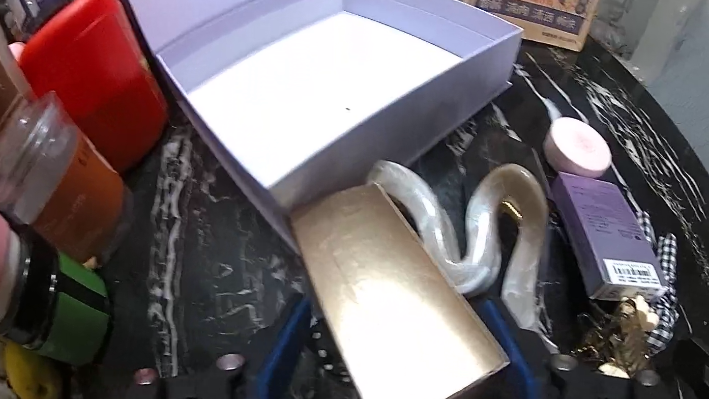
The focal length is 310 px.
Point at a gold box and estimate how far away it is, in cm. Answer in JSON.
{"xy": [413, 345], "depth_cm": 8.9}
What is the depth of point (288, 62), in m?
0.250
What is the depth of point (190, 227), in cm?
17.0
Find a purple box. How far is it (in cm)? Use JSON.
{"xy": [617, 260], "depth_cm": 12.3}
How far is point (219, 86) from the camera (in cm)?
23.5
